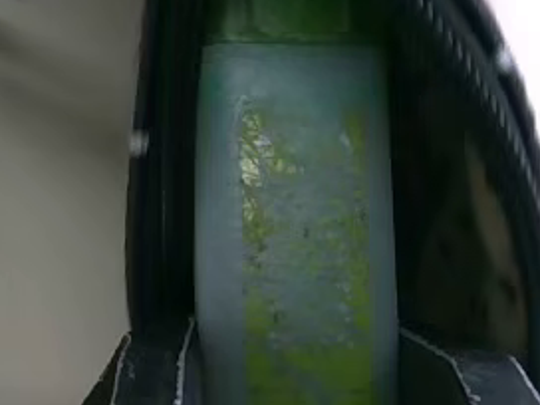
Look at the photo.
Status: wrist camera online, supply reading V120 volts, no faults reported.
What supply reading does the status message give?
The supply reading is V120 volts.
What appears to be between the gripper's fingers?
A pale object with yellow-green patches
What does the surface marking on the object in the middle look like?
It has a patchy, scratched yellow-green area that looks worn away in places.
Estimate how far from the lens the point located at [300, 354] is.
0.089 m
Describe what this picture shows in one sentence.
A blurry close-up shows a pale, greenish object with worn yellow-green areas in front of a black, zippered item, with dark gripper fingers at the bottom.
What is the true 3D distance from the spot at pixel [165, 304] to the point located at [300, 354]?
0.017 m
